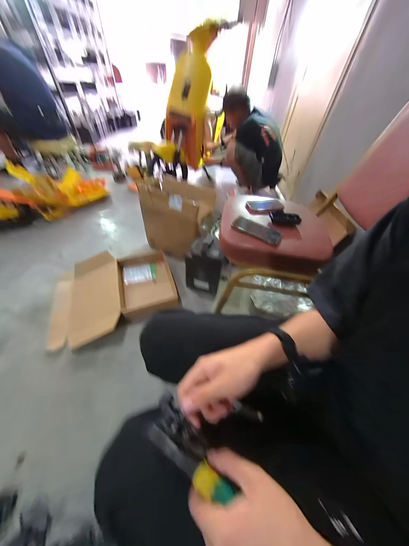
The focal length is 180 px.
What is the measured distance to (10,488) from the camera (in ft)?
1.649

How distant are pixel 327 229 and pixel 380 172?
1.453ft

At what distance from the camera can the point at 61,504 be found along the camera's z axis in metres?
0.491

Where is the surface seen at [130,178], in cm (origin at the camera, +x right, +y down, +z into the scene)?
(-90.9, -115.8, 220.3)

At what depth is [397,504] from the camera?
22.4 centimetres

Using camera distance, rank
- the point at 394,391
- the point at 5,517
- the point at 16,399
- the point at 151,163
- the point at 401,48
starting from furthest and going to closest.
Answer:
the point at 151,163, the point at 401,48, the point at 16,399, the point at 5,517, the point at 394,391

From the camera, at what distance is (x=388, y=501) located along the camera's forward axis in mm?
226

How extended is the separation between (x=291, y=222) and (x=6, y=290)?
138.7 centimetres

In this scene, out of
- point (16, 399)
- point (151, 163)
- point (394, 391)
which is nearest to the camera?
point (394, 391)

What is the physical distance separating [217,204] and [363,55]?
1073 millimetres

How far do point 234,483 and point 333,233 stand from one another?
119.8cm

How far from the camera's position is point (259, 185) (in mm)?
1804

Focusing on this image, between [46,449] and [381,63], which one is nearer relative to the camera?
[46,449]

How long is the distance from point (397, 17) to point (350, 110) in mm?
355

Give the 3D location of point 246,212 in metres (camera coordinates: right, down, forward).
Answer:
(0.169, -0.244, 0.721)

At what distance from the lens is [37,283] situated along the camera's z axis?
1.001 metres

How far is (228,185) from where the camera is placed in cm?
216.7

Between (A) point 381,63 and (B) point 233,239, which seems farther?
(A) point 381,63

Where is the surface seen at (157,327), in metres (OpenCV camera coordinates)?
(-0.091, 0.106, 0.348)

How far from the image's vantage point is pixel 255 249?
22.48 inches

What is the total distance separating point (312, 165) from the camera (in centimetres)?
142.0

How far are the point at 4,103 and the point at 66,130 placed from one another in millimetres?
394
